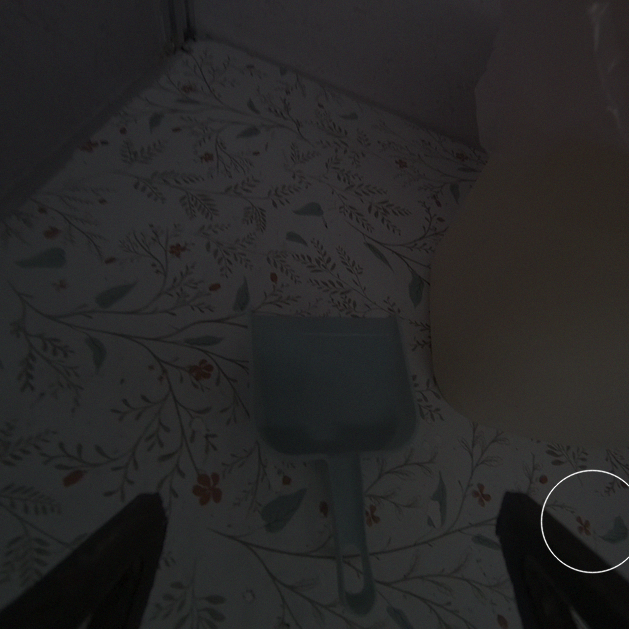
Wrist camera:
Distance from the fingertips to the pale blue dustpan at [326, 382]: 184 mm.
